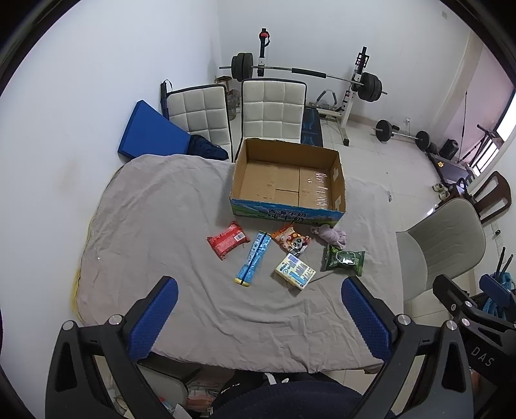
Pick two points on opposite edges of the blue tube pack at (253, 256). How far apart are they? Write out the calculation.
True size ≈ 14.5 cm
Edge pixels: (240, 284), (266, 233)
Size in pixels = √((266 − 240)² + (284 − 233)²) = 57 px
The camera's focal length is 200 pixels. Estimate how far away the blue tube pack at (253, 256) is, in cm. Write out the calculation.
Depth = focal length × true size / size in pixels = 200 × 14.5 / 57 = 50.9 cm
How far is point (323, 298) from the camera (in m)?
0.432
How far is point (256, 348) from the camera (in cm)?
37.1
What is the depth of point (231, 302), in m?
0.426
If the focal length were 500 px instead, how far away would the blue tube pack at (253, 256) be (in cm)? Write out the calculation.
Depth = focal length × true size / size in pixels = 500 × 14.5 / 57 = 127.2 cm
